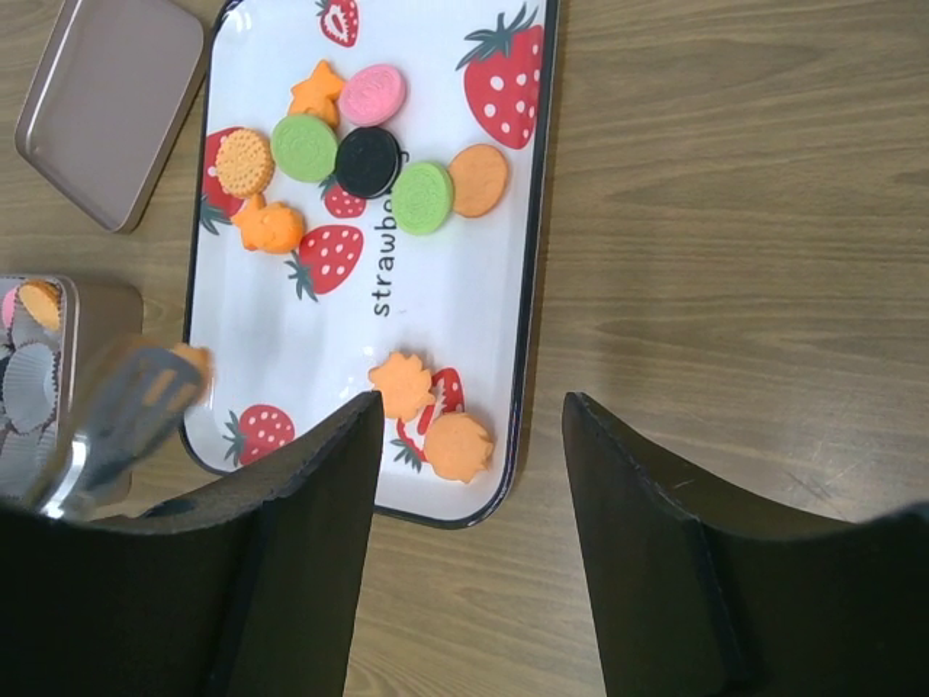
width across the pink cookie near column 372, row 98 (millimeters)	43
